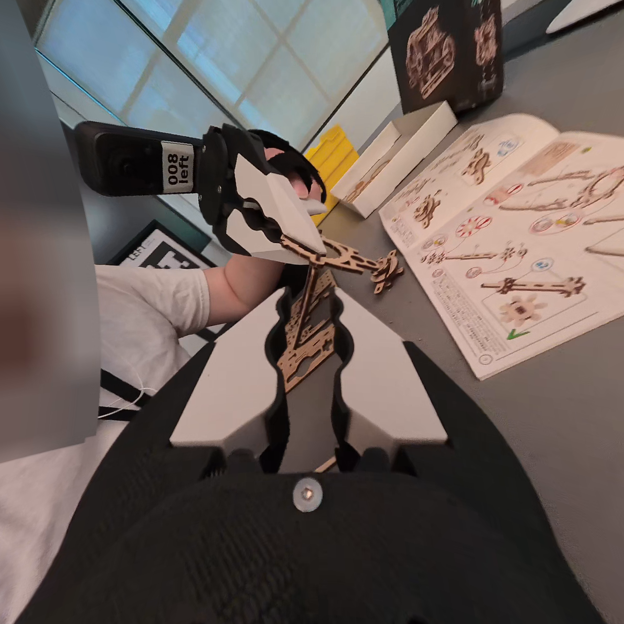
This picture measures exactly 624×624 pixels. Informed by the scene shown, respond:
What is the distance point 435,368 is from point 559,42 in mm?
428

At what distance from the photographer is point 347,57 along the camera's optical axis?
242.0cm

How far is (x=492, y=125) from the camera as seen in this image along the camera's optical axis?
0.823 ft

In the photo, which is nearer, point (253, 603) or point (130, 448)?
point (253, 603)

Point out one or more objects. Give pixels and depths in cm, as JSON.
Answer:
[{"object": "open instruction booklet", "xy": [506, 236], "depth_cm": 18.3}, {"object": "dark box", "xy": [445, 54], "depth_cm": 31.5}, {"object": "white tray", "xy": [395, 162], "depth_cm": 36.5}]

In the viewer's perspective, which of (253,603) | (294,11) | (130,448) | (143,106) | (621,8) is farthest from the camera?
(143,106)

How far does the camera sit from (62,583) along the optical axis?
4.3cm

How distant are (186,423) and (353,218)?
0.434 m

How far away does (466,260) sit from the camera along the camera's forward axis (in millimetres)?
198

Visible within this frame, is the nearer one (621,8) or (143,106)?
(621,8)

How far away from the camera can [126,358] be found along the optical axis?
32.8 centimetres

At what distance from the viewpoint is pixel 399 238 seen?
0.887 feet

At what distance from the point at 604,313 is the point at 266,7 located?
3344 millimetres

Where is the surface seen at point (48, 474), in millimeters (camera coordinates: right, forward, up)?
(-235, 234, -145)

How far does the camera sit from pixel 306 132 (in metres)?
2.643

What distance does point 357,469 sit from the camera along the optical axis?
5.7cm

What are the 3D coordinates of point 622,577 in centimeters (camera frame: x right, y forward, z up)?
(9.4, 7.9, -8.0)

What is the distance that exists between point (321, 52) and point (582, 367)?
3.292 m
